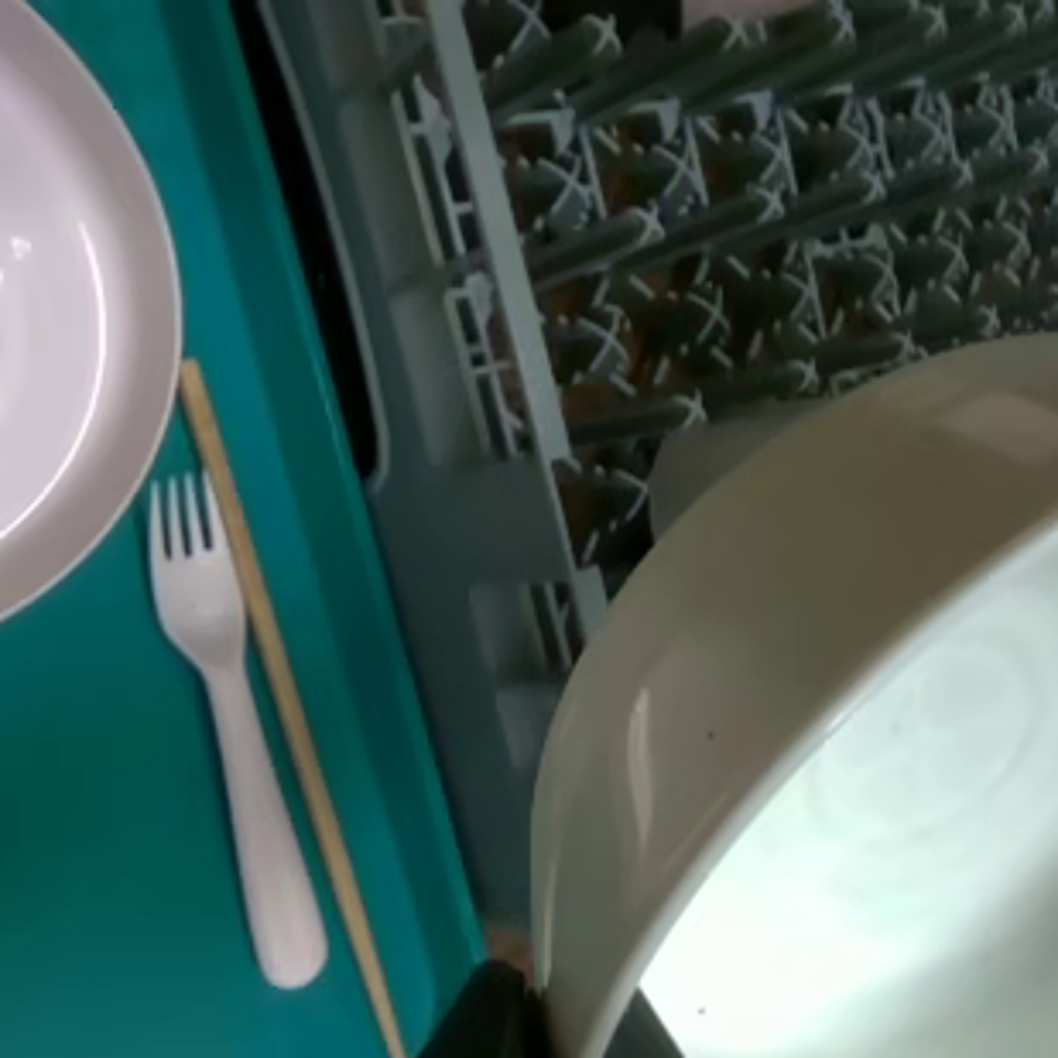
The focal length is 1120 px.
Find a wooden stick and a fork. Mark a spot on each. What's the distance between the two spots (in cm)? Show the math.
Wooden stick: at (190, 371), depth ≈ 32.1 cm
Fork: at (190, 549), depth ≈ 32.3 cm
Gap across the image ≈ 5.1 cm
Depth gap = 32.3 - 32.1 = 0.2 cm
Straight-line distance = sqrt(gap across the image^2 + depth gap^2) = sqrt(5.1^2 + 0.2^2) = 5.1 cm
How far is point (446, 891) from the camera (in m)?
0.369
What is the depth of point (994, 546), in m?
0.069
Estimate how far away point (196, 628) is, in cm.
32.4
